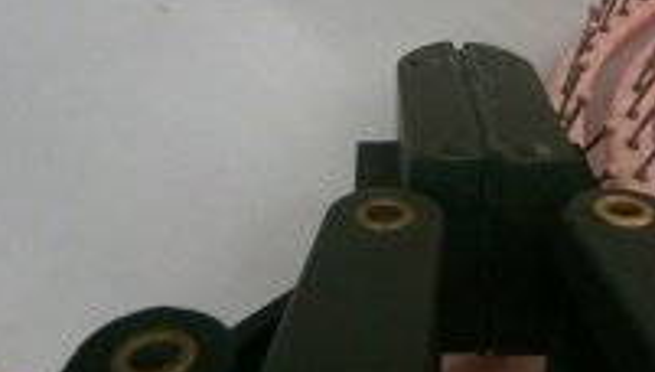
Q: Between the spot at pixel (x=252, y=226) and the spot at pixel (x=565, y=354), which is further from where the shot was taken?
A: spot at pixel (x=252, y=226)
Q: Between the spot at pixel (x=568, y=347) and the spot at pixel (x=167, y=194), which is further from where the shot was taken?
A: spot at pixel (x=167, y=194)
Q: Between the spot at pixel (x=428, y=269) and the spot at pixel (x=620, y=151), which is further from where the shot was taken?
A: spot at pixel (x=620, y=151)
